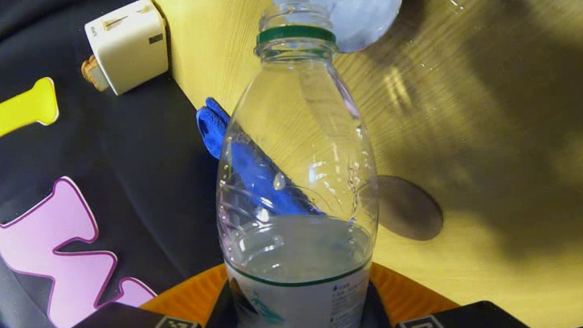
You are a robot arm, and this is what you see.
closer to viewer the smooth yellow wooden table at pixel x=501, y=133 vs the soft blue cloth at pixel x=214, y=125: The smooth yellow wooden table
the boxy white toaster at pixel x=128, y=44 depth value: 36.0 centimeters
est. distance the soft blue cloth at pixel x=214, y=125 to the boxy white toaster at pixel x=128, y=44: 25.2 centimeters
